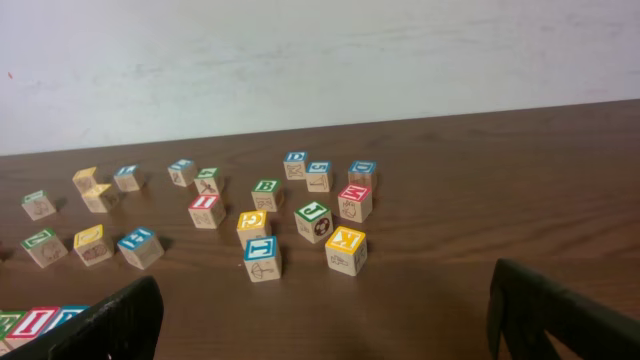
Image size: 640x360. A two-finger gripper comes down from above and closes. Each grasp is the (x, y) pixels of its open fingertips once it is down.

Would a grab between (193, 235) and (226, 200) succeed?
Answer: Yes

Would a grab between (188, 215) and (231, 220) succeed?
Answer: Yes

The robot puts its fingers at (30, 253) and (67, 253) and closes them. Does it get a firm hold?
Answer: Yes

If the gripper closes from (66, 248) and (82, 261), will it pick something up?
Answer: No

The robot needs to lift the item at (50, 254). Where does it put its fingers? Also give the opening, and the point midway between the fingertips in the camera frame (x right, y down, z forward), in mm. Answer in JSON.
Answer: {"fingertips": [[19, 273], [81, 241]], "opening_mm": 64, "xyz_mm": [-316, 93, 384]}

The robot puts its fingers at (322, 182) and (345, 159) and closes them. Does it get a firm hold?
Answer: No

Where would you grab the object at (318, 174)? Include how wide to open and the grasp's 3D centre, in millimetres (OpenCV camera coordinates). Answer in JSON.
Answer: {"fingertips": [[302, 182], [340, 182]], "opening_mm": 52, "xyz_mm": [6, 5, 442]}

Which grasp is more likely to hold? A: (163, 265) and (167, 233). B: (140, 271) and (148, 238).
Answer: B

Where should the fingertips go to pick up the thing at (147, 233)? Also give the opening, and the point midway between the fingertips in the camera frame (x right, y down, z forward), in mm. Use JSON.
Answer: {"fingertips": [[113, 267], [174, 243]], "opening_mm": 66, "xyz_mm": [-194, 86, 364]}

